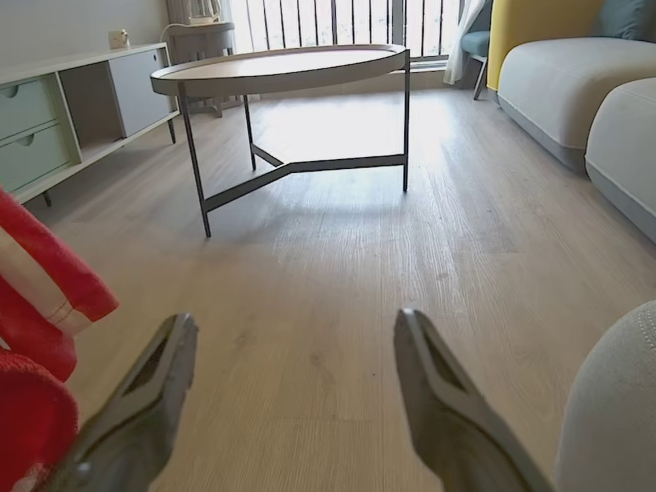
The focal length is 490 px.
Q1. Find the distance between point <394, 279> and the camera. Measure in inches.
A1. Approx. 46.6 in

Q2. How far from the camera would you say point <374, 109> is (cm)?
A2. Approx. 283.7 cm

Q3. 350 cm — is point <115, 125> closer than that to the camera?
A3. Yes

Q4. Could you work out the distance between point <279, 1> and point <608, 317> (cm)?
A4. Approx. 310.6 cm

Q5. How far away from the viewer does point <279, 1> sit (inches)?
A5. Approx. 132.1 in

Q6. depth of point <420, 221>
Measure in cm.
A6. Approx. 146.7 cm

